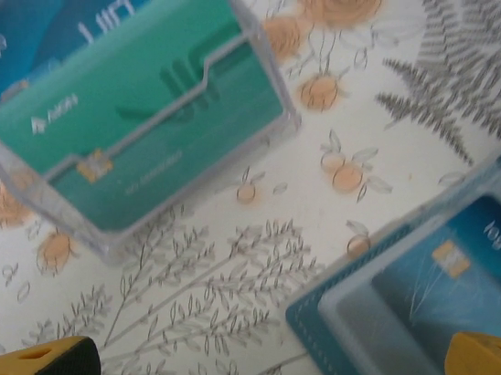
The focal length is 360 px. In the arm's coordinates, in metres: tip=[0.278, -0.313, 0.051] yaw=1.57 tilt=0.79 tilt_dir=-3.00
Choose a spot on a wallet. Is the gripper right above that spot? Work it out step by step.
Wallet: at (341, 338)
Going straight down, the gripper lands at: (288, 350)
Offset right in the picture ≈ 0.019 m
Offset up in the picture ≈ 0.004 m
Picture right, in the arm's axes = (cos(yaw), sin(yaw)) = (cos(1.57), sin(1.57)) = (0.001, 1.000)
Picture up, in the arm's axes = (-sin(yaw), cos(yaw)) = (-1.000, 0.001)
Move = offset right × picture right + offset up × picture up = 0.019 × (0.001, 1.000) + 0.004 × (-1.000, 0.001) = (-0.004, 0.019) m
New position = tip + move = (0.278, -0.313) + (-0.004, 0.019) = (0.274, -0.294) m
Length of the move = √((-0.004)² + 0.019²) = 0.019 m
Lined up (within 0.02 m)? 0.019 < 0.02, so yes
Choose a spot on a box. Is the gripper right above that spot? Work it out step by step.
Box: at (282, 114)
Going straight down, the gripper lands at: (288, 350)
Offset right in the picture ≈ 0.001 m
Offset up in the picture ≈ 0.095 m
Picture right, in the arm's axes = (cos(yaw), sin(yaw)) = (cos(1.57), sin(1.57)) = (0.001, 1.000)
Picture up, in the arm's axes = (-sin(yaw), cos(yaw)) = (-1.000, 0.001)
Move = offset right × picture right + offset up × picture up = 0.001 × (0.001, 1.000) + 0.095 × (-1.000, 0.001) = (-0.095, 0.001) m
New position = tip + move = (0.278, -0.313) + (-0.095, 0.001) = (0.183, -0.312) m
Length of the move = √((-0.095)² + 0.001²) = 0.095 m
Lined up (within 0.02 m)? 0.095 ≥ 0.02, so no
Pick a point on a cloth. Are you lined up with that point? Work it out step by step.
Cloth: at (204, 301)
Going straight down, the gripper lands at: (288, 350)
Offset right in the picture ≈ -0.034 m
Offset up in the picture ≈ 0.019 m
Picture right, in the arm's axes = (cos(yaw), sin(yaw)) = (cos(1.57), sin(1.57)) = (0.001, 1.000)
Picture up, in the arm's axes = (-sin(yaw), cos(yaw)) = (-1.000, 0.001)
Move = offset right × picture right + offset up × picture up = -0.034 × (0.001, 1.000) + 0.019 × (-1.000, 0.001) = (-0.019, -0.034) m
New position = tip + move = (0.278, -0.313) + (-0.019, -0.034) = (0.259, -0.347) m
Length of the move = √((-0.019)² + (-0.034)²) = 0.039 m
Lined up (within 0.02 m)? 0.039 ≥ 0.02, so no
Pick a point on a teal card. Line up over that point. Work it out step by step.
Teal card: at (140, 119)
Going straight down, the gripper lands at: (288, 350)
Offset right in the picture ≈ -0.049 m
Offset up in the picture ≈ 0.082 m
Picture right, in the arm's axes = (cos(yaw), sin(yaw)) = (cos(1.57), sin(1.57)) = (0.001, 1.000)
Picture up, in the arm's axes = (-sin(yaw), cos(yaw)) = (-1.000, 0.001)
Move = offset right × picture right + offset up × picture up = -0.049 × (0.001, 1.000) + 0.082 × (-1.000, 0.001) = (-0.082, -0.049) m
New position = tip + move = (0.278, -0.313) + (-0.082, -0.049) = (0.196, -0.362) m
Length of the move = √((-0.082)² + (-0.049)²) = 0.096 m
Lined up to begin with (within 0.02 m)? 0.096 ≥ 0.02, so no
